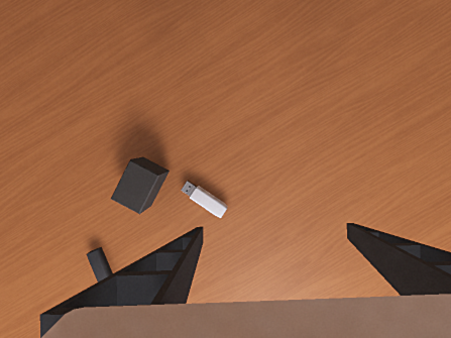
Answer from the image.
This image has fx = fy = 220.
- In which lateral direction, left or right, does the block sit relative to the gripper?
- Left
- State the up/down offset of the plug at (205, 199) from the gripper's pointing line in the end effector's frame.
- Up 0.3 cm
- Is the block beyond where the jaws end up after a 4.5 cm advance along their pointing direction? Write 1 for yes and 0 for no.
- 1
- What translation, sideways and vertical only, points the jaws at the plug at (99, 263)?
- Left 17.2 cm / down 6.7 cm
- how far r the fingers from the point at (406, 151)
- Roughly 17.8 cm
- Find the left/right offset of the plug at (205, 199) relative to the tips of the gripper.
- Left 5.9 cm
